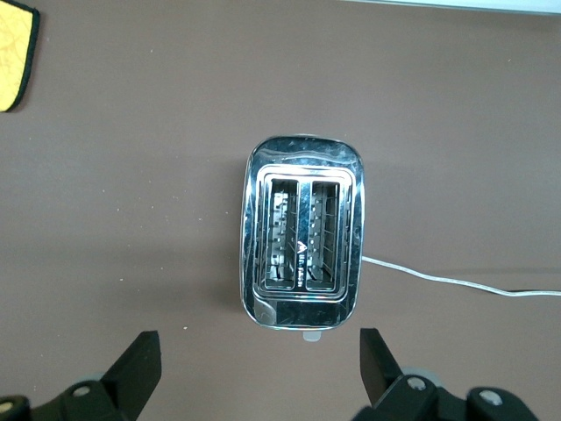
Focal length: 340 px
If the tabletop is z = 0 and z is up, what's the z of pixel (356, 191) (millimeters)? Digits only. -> 177
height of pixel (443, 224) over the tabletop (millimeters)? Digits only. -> 0
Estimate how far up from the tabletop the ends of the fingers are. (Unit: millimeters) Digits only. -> 442
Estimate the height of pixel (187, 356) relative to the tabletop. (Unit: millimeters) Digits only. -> 0
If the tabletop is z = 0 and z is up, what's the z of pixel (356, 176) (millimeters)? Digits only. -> 179
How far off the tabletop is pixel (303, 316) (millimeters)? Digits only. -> 171
